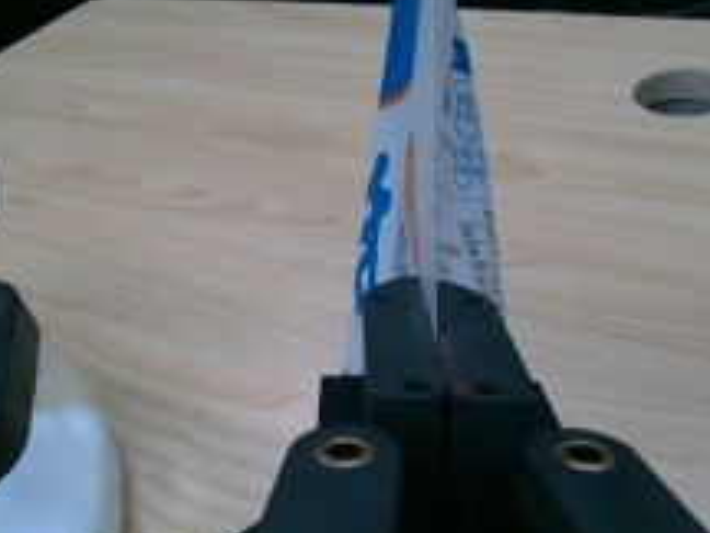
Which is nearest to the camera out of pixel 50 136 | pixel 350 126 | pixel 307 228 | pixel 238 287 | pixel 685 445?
pixel 685 445

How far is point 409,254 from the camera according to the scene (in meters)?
0.127

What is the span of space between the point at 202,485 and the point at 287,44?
0.360m

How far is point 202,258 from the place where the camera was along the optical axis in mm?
346

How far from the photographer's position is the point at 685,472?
0.213 m

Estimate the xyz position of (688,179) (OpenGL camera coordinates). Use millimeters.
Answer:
(149, 39, -320)

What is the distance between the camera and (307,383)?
0.271m

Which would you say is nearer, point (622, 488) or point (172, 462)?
point (622, 488)

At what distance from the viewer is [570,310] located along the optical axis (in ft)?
0.896

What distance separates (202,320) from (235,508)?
0.324 ft

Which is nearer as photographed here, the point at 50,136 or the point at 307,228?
the point at 307,228

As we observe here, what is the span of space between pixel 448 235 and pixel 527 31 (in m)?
0.374

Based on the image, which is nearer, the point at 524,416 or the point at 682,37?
the point at 524,416

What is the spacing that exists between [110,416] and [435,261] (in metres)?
0.201

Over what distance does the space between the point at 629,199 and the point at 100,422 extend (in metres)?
0.237

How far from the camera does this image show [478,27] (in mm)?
481

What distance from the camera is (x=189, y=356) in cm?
29.5

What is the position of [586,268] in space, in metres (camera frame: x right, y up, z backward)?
(0.094, -0.001, -0.289)

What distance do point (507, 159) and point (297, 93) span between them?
159mm

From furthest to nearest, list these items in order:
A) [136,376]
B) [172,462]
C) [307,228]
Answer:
[307,228], [136,376], [172,462]

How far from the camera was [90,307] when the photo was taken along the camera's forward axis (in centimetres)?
33.5

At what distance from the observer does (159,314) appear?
32.0cm

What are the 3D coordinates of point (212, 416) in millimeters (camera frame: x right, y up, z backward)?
(-54, -57, -268)
